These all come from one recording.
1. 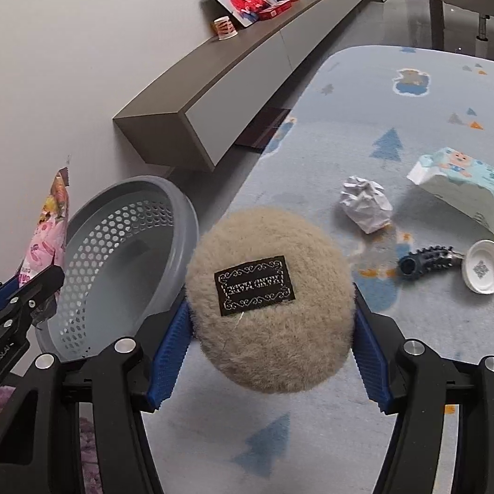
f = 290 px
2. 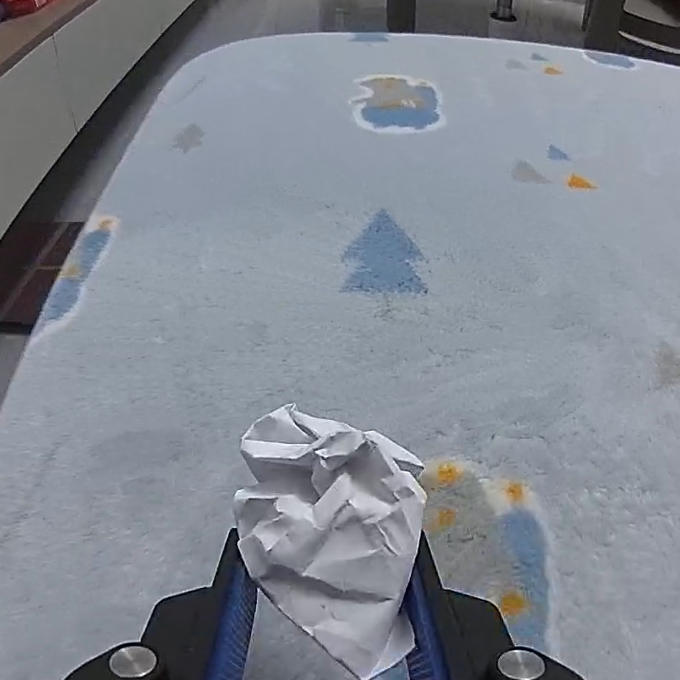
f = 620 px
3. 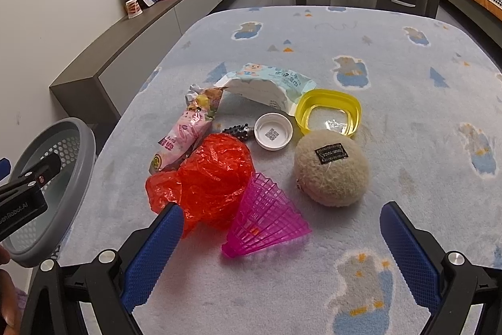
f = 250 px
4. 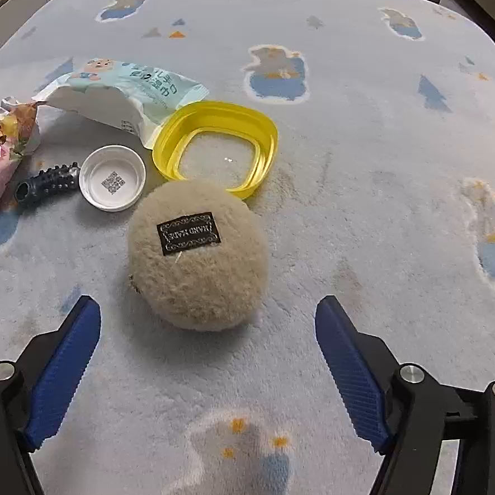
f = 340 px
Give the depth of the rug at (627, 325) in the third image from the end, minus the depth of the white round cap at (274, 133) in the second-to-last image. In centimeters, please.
-4.7
